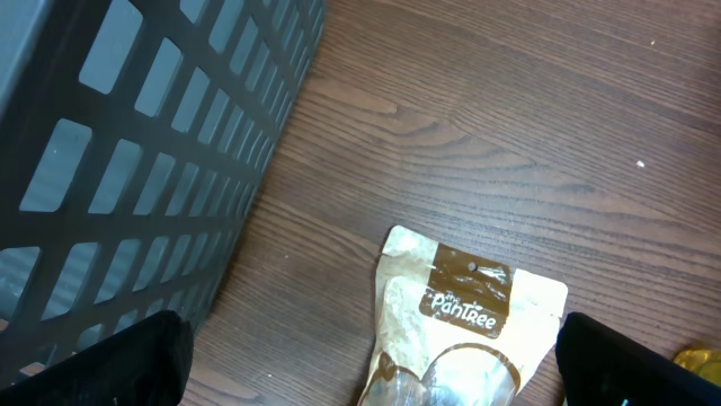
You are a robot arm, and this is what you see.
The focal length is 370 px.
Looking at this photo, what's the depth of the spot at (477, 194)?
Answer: Around 0.323 m.
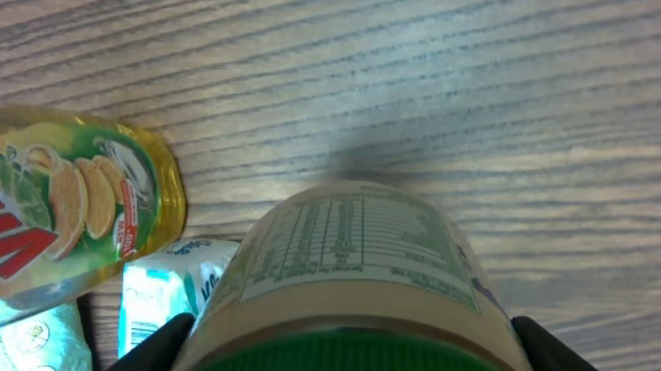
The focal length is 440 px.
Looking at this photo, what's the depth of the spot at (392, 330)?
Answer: Around 0.064 m.
